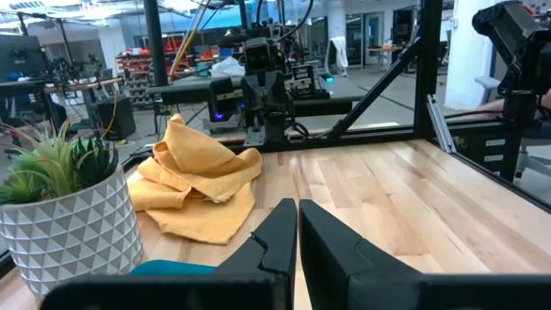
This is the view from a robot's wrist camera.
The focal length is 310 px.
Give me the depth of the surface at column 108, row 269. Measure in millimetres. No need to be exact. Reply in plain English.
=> The depth at the surface at column 108, row 269 is 360 mm.
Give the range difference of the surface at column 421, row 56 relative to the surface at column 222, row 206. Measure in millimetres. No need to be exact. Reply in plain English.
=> The distance from the camera to the surface at column 421, row 56 minus the distance to the surface at column 222, row 206 comes out to 202 mm.
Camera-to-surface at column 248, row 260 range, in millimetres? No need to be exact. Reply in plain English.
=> The depth of the surface at column 248, row 260 is 63 mm.
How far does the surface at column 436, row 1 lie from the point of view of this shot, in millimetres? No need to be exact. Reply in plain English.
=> The surface at column 436, row 1 is at a depth of 691 mm.
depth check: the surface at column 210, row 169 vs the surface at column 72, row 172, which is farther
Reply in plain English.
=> Given the surface at column 210, row 169 and the surface at column 72, row 172, the farther one from the lens is the surface at column 210, row 169.
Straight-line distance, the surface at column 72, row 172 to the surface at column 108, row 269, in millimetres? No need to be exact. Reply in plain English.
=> Taking depth into account, the surface at column 72, row 172 and the surface at column 108, row 269 are 123 mm apart.
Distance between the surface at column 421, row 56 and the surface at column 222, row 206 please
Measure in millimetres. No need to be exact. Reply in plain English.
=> The direct distance between the surface at column 421, row 56 and the surface at column 222, row 206 works out to 591 mm.
